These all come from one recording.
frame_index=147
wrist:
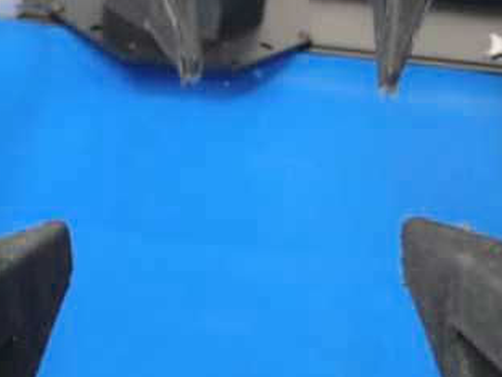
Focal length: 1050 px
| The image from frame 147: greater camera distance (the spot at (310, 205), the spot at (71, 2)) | the spot at (71, 2) |
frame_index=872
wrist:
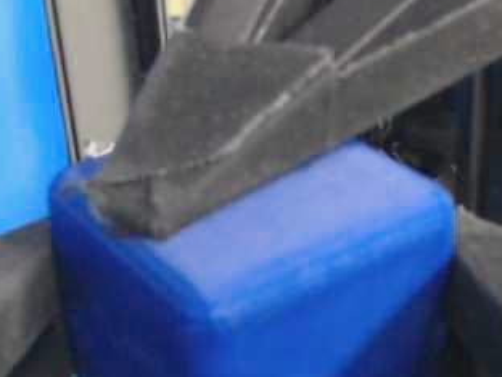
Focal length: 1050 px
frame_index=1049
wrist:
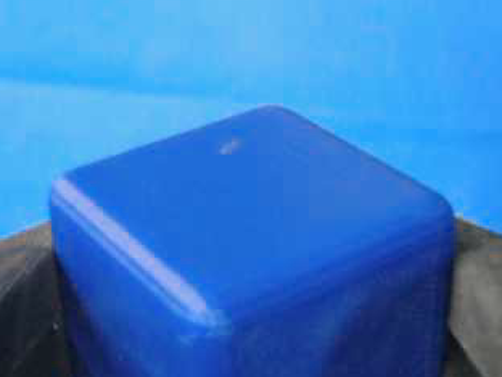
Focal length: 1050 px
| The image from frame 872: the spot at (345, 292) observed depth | 122mm |
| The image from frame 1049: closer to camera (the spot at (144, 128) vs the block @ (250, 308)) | the block @ (250, 308) |
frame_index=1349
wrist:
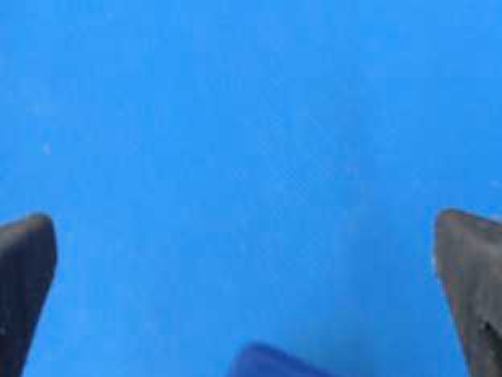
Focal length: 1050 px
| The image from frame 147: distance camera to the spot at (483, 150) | 736mm |
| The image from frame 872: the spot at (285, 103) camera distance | 129mm |
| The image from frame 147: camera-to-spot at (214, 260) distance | 598mm |
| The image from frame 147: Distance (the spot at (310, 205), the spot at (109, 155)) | 131mm |
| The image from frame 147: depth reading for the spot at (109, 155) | 664mm |
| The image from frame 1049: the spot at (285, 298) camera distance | 112mm |
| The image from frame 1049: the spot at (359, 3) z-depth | 632mm |
